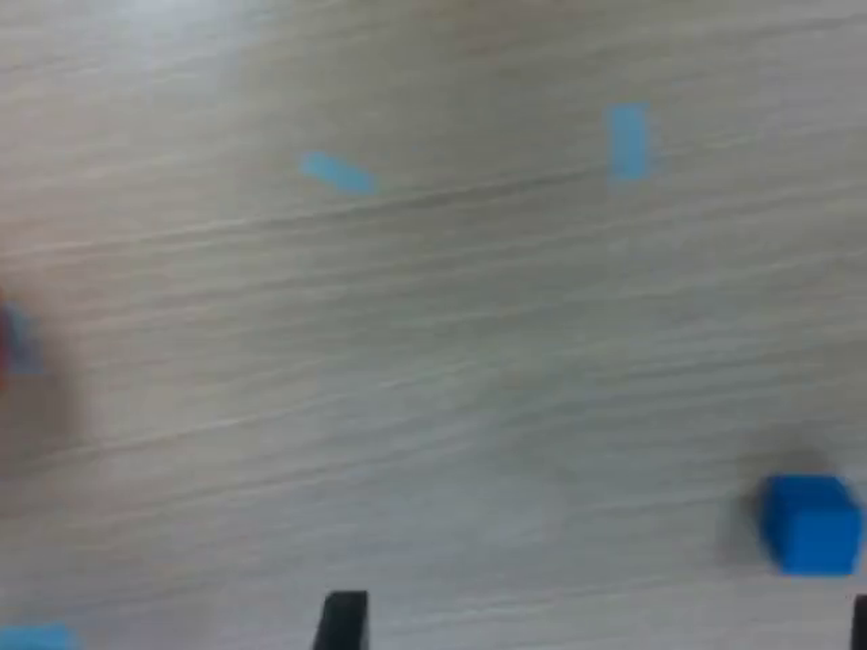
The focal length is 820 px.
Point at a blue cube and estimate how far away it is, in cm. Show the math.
Position in the image: (810, 513)
Edge pixels: (812, 475), (812, 574)
Size in pixels = 574 − 475 = 99 px
True size ≈ 3.5 cm
Depth = focal length × true size / size in pixels = 820 × 3.5 / 99 = 29.0 cm
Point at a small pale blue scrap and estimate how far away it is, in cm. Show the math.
Position in the image: (320, 165)
Edge pixels: (303, 157), (374, 191)
Size in pixels = √((374 − 303)² + (191 − 157)²) = 79 px
True size ≈ 2.5 cm
Depth = focal length × true size / size in pixels = 820 × 2.5 / 79 = 25.9 cm
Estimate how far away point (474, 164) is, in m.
0.267
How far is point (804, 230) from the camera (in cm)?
27.1
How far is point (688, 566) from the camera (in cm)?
31.6
